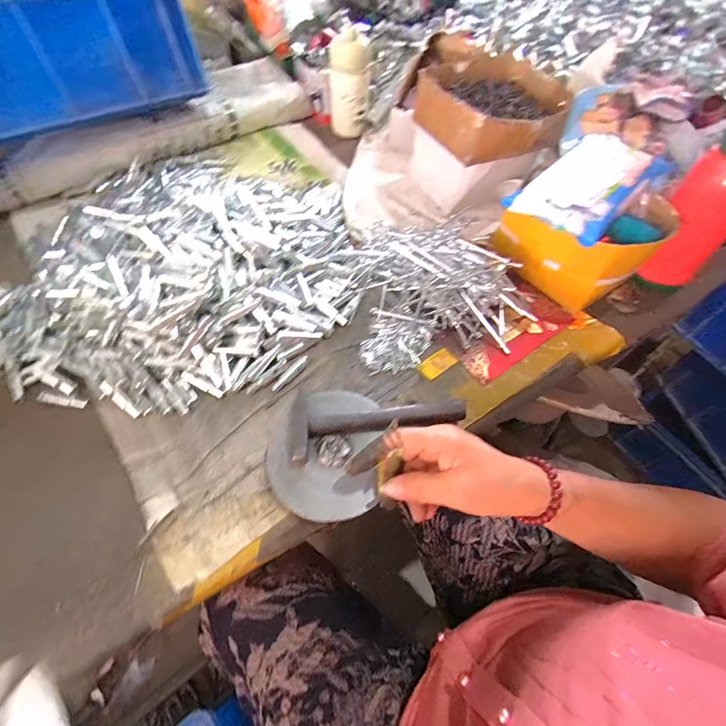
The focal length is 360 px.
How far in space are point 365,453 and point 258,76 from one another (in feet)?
2.58

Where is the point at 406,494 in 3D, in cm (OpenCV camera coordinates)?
(3.6, 11.0, 30.2)

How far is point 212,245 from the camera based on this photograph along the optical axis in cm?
42.6

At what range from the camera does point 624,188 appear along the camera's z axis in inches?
15.69

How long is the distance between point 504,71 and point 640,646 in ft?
2.25

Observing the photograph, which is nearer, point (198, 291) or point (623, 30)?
point (198, 291)

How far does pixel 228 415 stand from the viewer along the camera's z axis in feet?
1.26

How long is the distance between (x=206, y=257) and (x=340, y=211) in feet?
0.73

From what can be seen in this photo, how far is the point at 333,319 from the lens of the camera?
44.8 cm

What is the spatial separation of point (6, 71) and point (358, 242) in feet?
1.55

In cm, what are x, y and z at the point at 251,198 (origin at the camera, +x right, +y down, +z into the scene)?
(-15.3, -22.5, 49.5)

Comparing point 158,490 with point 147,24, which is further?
point 147,24

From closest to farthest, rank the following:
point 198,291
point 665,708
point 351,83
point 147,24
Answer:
point 665,708
point 198,291
point 147,24
point 351,83

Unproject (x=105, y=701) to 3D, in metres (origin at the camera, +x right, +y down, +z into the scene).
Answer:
(-0.465, 0.609, 0.653)

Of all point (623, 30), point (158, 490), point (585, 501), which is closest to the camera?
point (585, 501)

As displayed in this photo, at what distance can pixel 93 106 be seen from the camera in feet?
1.63

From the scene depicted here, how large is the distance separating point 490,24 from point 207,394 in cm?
93.4

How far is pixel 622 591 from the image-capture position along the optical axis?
1.406 ft

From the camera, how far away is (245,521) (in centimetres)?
32.5

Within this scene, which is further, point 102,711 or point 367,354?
point 102,711

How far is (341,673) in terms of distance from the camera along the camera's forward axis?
0.36 metres

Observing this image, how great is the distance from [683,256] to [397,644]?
2.388ft

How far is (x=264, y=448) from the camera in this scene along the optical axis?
1.180 ft
